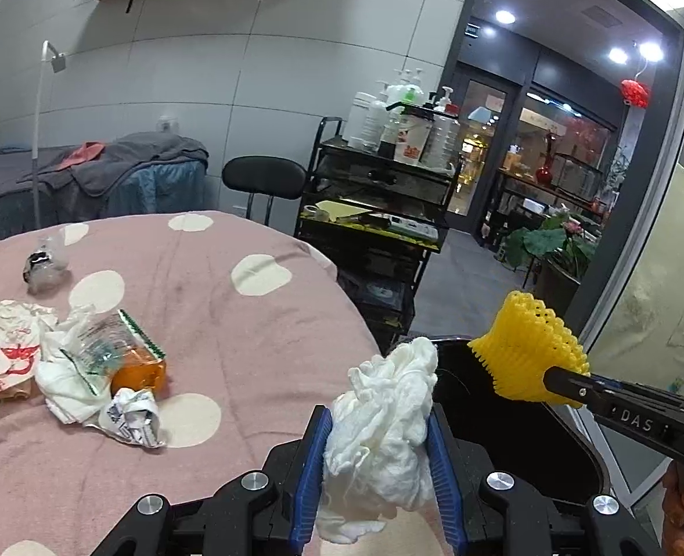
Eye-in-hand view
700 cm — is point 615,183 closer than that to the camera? Yes
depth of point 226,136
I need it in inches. 50.8 in
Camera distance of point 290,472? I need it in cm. 7.9 cm
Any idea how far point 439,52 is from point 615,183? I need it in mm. 3918 mm
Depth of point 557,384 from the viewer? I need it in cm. 20.7 cm
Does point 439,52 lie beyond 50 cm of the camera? Yes
